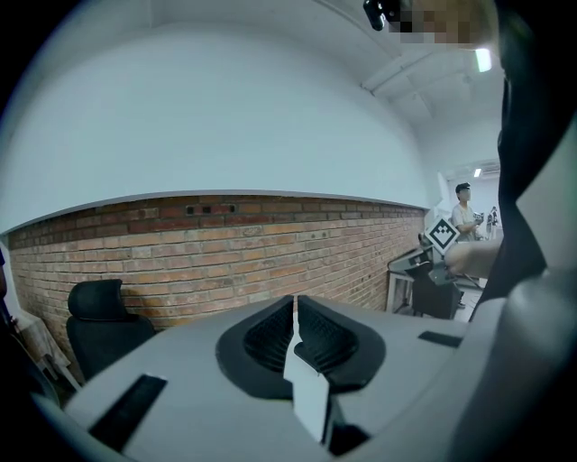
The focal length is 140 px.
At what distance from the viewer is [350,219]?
0.957 meters

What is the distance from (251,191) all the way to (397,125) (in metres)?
2.136

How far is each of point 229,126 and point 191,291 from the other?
759 mm

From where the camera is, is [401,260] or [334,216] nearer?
[401,260]

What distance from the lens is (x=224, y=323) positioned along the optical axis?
0.067 m

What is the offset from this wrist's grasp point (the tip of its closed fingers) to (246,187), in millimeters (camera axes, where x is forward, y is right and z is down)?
(404, -179, -227)

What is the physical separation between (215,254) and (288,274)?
1.320 ft

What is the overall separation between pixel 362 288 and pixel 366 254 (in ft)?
0.983

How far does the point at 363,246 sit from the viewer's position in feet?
3.383

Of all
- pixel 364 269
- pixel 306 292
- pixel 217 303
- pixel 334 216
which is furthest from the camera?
pixel 364 269

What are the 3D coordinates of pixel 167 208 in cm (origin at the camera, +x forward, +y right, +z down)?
(49.0, -55.3, -9.9)

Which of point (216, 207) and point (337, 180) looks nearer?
point (216, 207)

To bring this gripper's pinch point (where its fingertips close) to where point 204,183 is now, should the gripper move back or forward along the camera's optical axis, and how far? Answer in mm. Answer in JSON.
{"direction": "forward", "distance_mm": 334}

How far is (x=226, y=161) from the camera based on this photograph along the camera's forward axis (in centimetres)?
47.7

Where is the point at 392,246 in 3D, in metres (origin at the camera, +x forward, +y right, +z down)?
(1.266, 1.113, 0.173)

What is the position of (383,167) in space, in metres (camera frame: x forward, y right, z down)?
(0.963, 0.798, -0.540)

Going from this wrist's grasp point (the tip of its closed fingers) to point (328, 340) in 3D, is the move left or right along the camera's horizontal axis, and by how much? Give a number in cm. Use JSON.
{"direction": "right", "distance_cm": 1.7}

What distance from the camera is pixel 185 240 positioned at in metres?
0.528

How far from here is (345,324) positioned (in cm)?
6.4

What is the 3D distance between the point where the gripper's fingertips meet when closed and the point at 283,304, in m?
0.021

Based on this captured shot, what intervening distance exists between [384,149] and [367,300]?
140.4 cm

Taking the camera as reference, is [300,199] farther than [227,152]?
Yes

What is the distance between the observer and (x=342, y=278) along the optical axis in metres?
0.922

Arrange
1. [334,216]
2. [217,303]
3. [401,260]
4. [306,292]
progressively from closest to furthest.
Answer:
[401,260]
[217,303]
[306,292]
[334,216]

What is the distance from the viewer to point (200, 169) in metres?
0.436

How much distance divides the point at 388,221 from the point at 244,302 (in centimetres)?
144.6

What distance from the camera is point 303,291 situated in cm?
78.2
